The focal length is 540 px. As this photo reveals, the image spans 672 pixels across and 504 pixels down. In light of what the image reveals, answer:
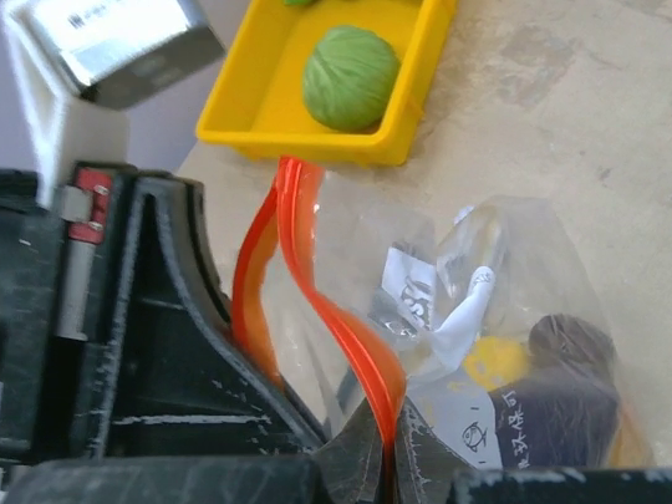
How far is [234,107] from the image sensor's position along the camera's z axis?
2.072 ft

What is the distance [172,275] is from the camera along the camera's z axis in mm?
173

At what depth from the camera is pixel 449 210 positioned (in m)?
0.477

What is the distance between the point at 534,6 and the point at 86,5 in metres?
0.475

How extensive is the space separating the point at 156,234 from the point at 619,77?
423 millimetres

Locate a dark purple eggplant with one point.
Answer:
[569, 385]

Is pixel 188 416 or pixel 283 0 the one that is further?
pixel 283 0

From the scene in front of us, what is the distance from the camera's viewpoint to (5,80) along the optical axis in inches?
22.65

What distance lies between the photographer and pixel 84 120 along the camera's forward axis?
6.50 inches

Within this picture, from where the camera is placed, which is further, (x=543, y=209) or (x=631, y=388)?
(x=543, y=209)

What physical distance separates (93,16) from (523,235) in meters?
0.350

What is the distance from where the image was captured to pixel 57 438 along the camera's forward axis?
0.173 meters

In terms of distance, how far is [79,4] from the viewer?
157 mm

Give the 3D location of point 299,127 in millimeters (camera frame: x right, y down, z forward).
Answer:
(-39, -138, 616)

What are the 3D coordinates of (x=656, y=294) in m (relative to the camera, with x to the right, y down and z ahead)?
(0.229, 0.030, 0.362)

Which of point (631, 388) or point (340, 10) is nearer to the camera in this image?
point (631, 388)

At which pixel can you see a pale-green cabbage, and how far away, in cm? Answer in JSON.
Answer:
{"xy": [351, 77], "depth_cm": 49.4}

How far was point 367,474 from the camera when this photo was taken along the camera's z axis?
0.086 m

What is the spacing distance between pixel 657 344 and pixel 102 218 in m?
0.353
